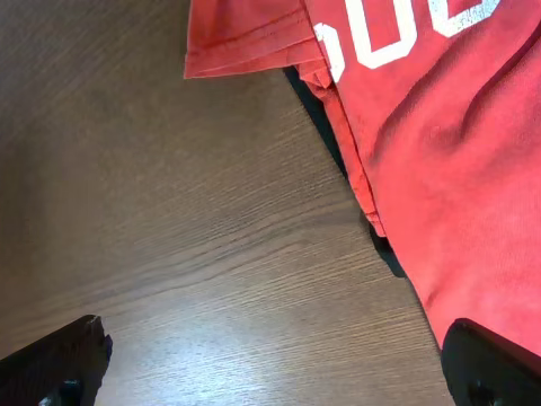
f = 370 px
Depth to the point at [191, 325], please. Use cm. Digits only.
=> 30.9
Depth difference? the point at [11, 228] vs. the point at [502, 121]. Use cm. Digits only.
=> 19.0
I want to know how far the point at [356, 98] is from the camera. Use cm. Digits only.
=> 18.5
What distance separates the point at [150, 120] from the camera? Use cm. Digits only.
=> 26.4
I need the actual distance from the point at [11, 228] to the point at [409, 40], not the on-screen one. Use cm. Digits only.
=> 37.9
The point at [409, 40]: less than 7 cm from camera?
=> No
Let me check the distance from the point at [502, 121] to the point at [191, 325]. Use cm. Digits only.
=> 26.5
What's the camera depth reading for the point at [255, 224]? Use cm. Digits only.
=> 25.9
